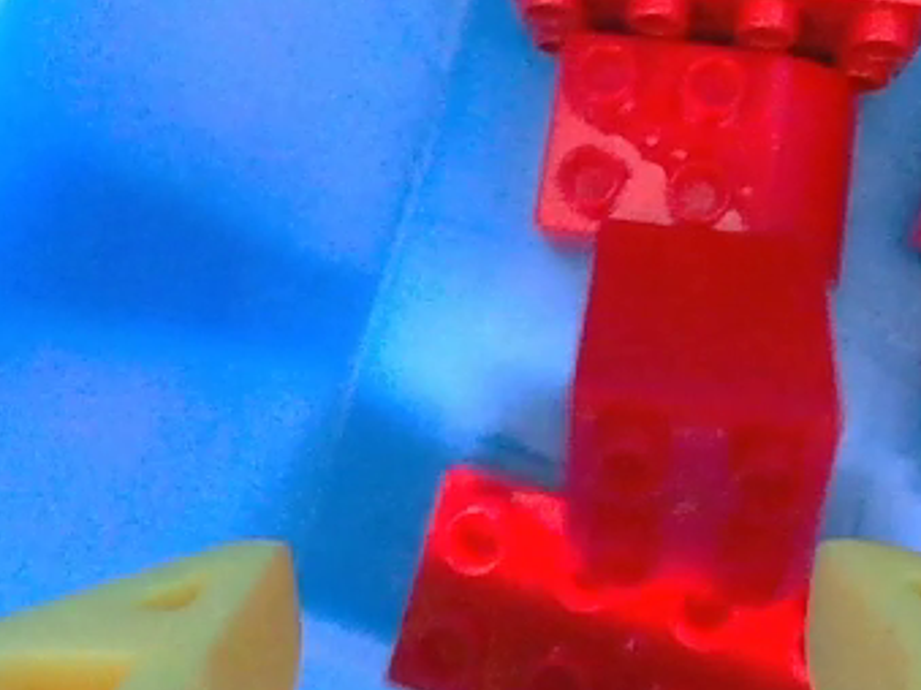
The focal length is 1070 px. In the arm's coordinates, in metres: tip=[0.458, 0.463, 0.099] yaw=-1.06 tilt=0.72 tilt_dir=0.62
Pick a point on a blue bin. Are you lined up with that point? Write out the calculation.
Blue bin: pixel (156, 262)
Where the gripper would land if lowered straight down: (578, 564)
Gap right in the image: about -0.042 m
Gap up in the image: about 0.032 m
Image right, in the arm's axes = (cos(yaw), sin(yaw)) = (cos(-1.06), sin(-1.06)) = (0.489, -0.872)
Image up, in the arm's axes = (-sin(yaw), cos(yaw)) = (0.872, 0.489)
Move = gap right * image right + gap up * image up = -0.042 * (0.489, -0.872) + 0.032 * (0.872, 0.489) = (0.007, 0.052) m
New position = tip + move = (0.458, 0.463) + (0.007, 0.052) = (0.465, 0.515) m
Distance to move = sqrt(0.007^2 + 0.052^2) = 0.052 m
Lined up (within 0.02 m)? 0.052 >= 0.02, so no
